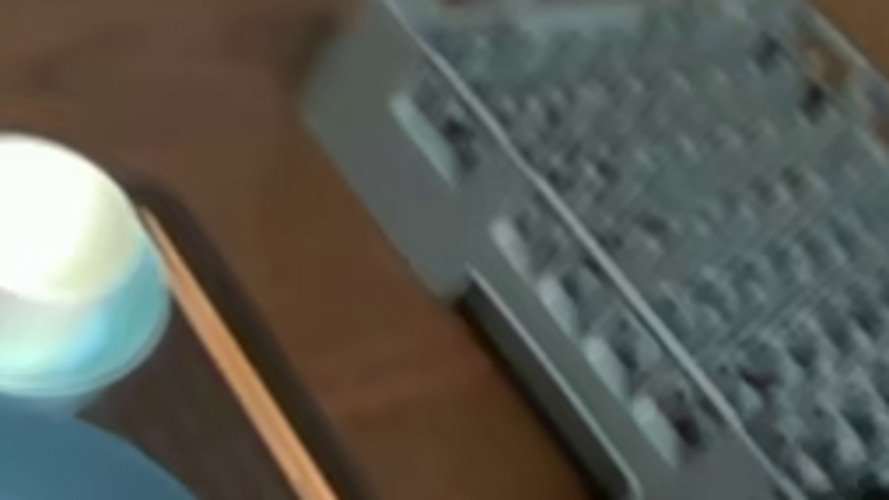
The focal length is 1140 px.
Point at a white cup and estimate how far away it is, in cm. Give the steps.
Position in the image: (33, 236)
Edges: (26, 380), (33, 138)
Apparent size = sqrt((33 - 26)**2 + (380 - 138)**2) = 242 px
Real size ~ 9.3 cm
Depth = focal length * real size / apparent size = 1140 * 9.3 / 242 = 43.8 cm
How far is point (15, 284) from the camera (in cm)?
39.9
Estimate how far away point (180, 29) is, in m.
0.696
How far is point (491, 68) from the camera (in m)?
0.744
